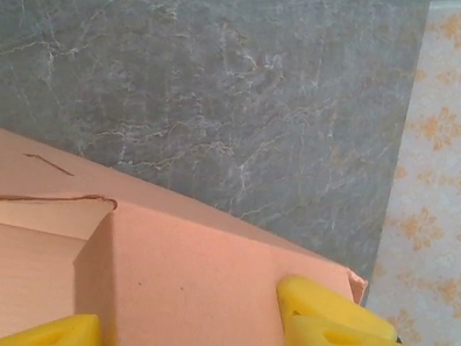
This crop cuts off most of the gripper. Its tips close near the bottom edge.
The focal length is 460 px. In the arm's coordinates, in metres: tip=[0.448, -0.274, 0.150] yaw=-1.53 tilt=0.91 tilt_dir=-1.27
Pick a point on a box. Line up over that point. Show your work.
Box: pixel (182, 283)
Spot straight below the gripper: (170, 325)
Offset right in the image ~ 0.010 m
Offset up in the image ~ 0.005 m
Image right, in the arm's axes = (cos(yaw), sin(yaw)) = (cos(-1.53), sin(-1.53)) = (0.041, -0.999)
Image up, in the arm's axes = (-sin(yaw), cos(yaw)) = (0.999, 0.041)
Move = offset right * image right + offset up * image up = 0.010 * (0.041, -0.999) + 0.005 * (0.999, 0.041) = (0.005, -0.010) m
Target = tip + move = (0.448, -0.274) + (0.005, -0.010) = (0.453, -0.284) m
Length of the move = sqrt(0.005**2 + (-0.010)**2) = 0.011 m
Lined up to begin with (within 0.02 m)? 0.011 < 0.02, so yes
